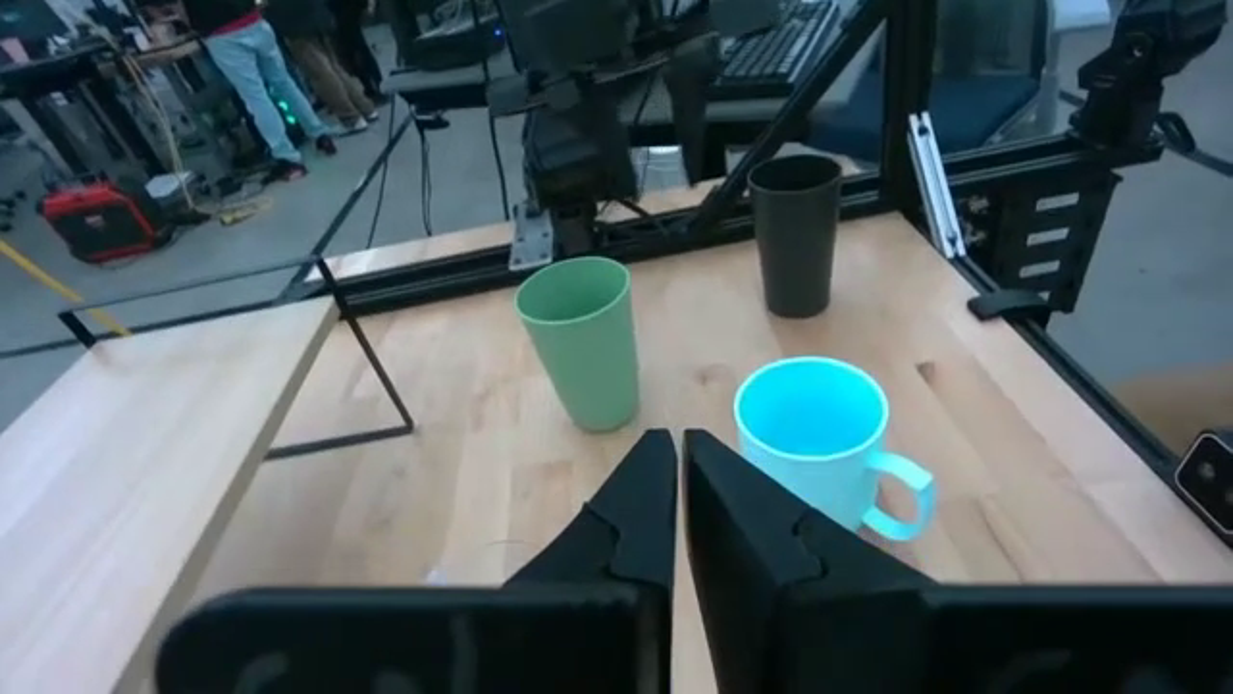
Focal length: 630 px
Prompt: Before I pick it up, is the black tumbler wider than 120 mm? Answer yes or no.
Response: No

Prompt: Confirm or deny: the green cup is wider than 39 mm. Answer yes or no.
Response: Yes

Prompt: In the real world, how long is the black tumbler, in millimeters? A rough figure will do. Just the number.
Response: 142

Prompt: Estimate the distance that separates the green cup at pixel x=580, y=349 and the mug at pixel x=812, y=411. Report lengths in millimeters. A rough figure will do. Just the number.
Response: 161

